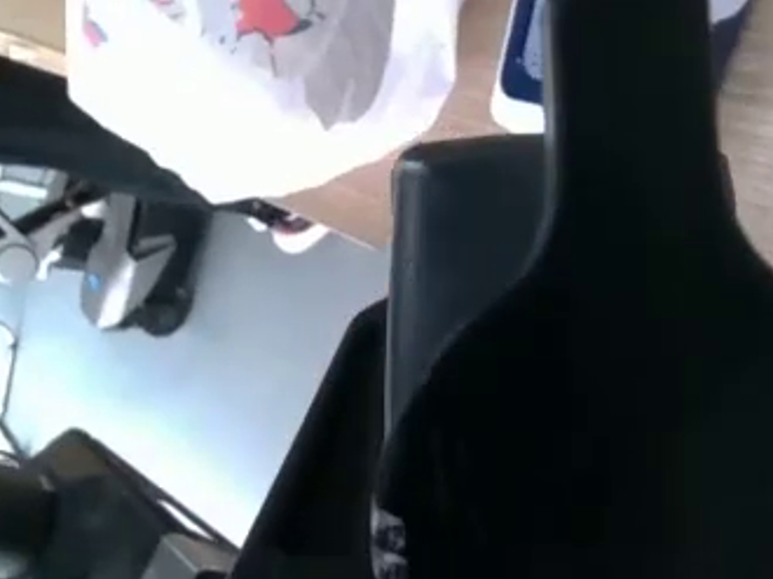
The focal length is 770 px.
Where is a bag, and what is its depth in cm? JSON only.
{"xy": [263, 50], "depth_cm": 58.5}
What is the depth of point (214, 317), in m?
2.08
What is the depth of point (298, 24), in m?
0.58
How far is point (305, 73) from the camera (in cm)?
58.0
